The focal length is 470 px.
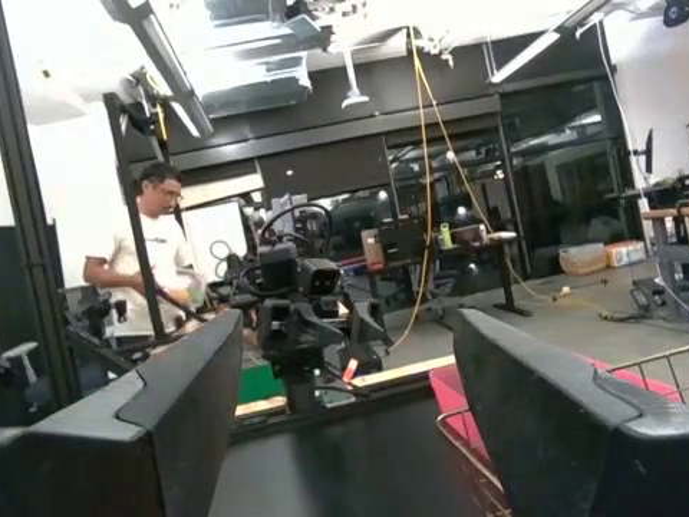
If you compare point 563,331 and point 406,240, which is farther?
point 406,240

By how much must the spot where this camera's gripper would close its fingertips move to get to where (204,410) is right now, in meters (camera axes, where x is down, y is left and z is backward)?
(0.008, 0.027, 0.033)

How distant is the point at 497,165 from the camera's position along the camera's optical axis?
502.6 cm

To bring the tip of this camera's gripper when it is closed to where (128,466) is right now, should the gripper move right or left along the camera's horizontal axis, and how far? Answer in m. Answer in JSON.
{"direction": "left", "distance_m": 0.028}

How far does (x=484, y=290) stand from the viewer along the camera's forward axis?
15.874 ft

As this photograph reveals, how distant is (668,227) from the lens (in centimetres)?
358.4

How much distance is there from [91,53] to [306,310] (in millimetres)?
3471

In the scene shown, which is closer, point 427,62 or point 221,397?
point 221,397

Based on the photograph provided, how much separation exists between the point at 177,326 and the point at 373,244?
244.6 centimetres

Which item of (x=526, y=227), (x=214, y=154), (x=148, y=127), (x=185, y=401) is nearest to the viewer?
(x=185, y=401)

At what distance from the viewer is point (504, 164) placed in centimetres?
504.9

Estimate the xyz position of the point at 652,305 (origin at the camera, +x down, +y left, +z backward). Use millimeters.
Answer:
(355, -2338, -3693)

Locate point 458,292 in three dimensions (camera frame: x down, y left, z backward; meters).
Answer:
(0.336, -1.134, -4.783)

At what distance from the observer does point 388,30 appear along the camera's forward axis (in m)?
4.336

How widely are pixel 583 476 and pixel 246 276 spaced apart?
2.151ft

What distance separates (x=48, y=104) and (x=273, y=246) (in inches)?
135.98

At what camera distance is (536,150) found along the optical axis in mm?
5100

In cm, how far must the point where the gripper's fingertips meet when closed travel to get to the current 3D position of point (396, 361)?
357.6

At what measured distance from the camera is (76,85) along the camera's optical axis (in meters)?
3.354

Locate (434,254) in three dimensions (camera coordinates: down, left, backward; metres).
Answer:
(-0.034, -0.814, -4.364)

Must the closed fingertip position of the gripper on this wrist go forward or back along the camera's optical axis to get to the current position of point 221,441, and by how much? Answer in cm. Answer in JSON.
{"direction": "back", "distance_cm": 2.2}

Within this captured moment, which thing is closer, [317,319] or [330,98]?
[317,319]

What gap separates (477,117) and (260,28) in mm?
2567

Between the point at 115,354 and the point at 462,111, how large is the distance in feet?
15.831

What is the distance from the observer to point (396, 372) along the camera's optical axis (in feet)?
2.864

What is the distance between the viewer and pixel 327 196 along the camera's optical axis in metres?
4.783

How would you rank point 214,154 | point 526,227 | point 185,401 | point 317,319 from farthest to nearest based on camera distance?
point 526,227
point 214,154
point 317,319
point 185,401
